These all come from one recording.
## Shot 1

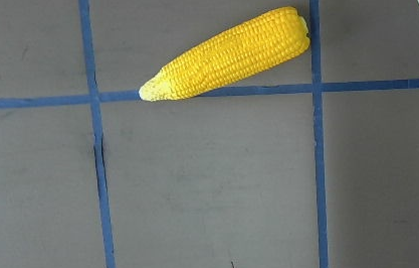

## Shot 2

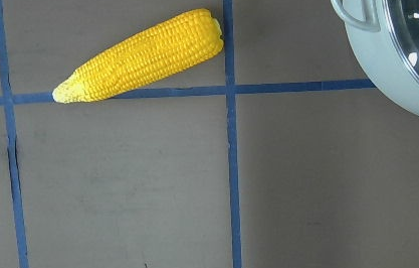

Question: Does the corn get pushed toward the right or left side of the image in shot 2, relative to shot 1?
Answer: left

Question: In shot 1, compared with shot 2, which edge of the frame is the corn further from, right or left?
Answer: left

